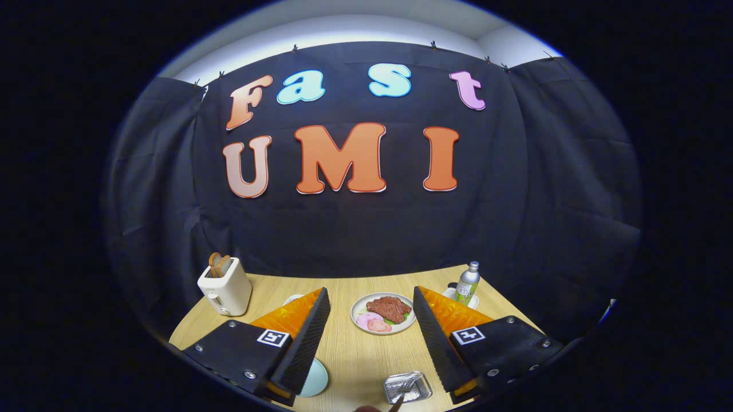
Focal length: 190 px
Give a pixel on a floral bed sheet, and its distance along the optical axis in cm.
I can't find the floral bed sheet in this picture.
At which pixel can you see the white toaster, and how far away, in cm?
(225, 289), 38.0 centimetres
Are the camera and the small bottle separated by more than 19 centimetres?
yes
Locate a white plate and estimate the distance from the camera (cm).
(357, 309), 52.0 centimetres
